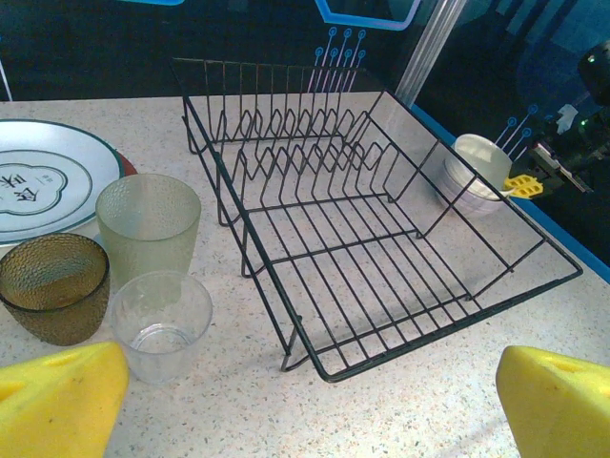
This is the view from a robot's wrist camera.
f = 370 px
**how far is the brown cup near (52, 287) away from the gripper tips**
32.0 cm.

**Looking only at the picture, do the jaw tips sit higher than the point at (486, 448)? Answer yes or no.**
Yes.

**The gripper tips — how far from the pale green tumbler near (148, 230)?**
27.6 cm.

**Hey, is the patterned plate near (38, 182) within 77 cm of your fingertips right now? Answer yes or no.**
Yes.

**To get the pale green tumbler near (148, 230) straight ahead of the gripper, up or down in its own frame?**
Down.

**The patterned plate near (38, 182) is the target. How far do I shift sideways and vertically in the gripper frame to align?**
29.4 cm left; 6.3 cm down.

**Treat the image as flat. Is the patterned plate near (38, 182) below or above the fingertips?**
Above.

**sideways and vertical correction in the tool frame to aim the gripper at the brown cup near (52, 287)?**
22.6 cm left; 12.0 cm down.

